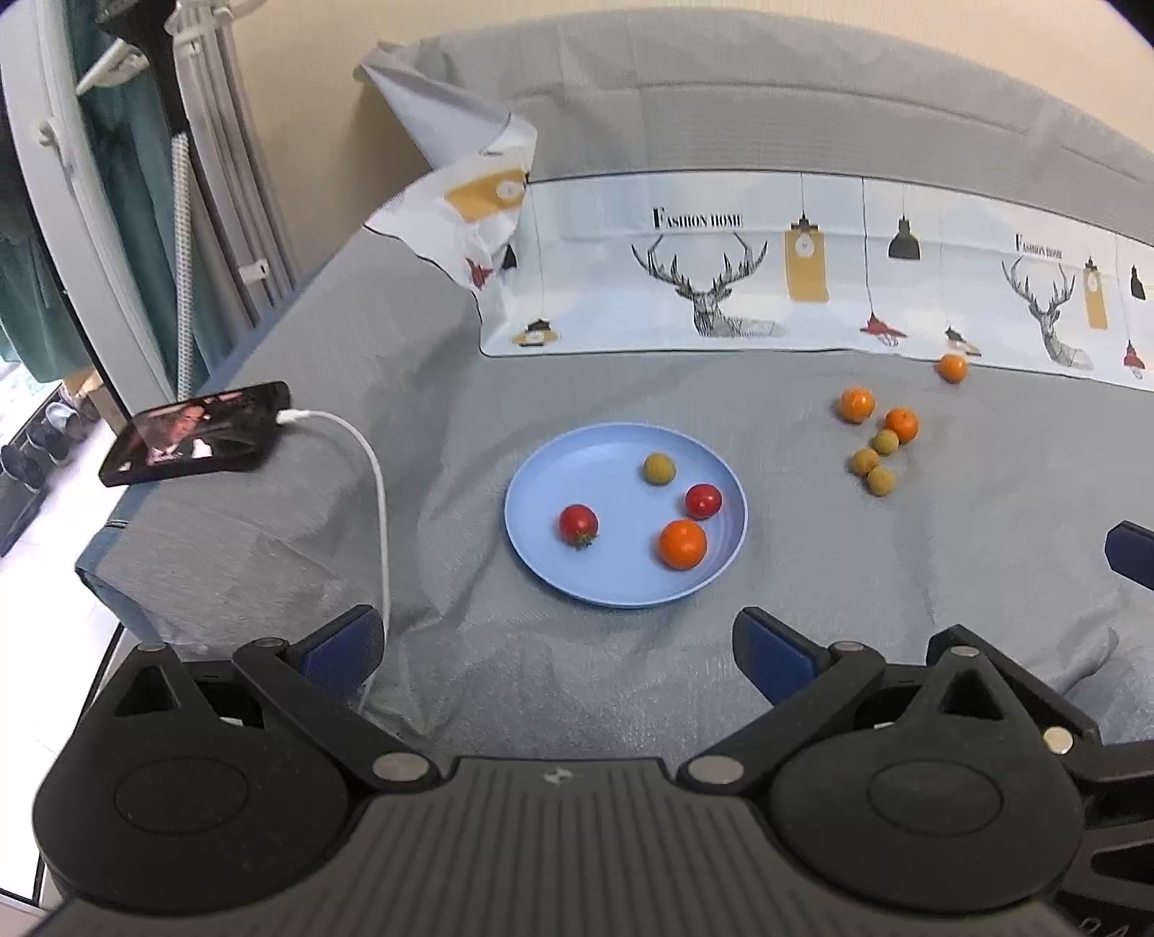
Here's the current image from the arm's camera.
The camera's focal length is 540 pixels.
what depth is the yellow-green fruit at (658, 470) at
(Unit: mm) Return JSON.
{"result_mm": 459}
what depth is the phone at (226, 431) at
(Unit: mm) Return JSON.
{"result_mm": 297}
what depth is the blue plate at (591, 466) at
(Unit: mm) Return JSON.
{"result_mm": 480}
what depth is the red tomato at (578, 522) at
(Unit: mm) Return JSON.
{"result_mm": 414}
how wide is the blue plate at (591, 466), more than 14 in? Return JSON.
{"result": false}
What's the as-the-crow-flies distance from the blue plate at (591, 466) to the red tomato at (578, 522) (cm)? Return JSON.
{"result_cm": 8.0}
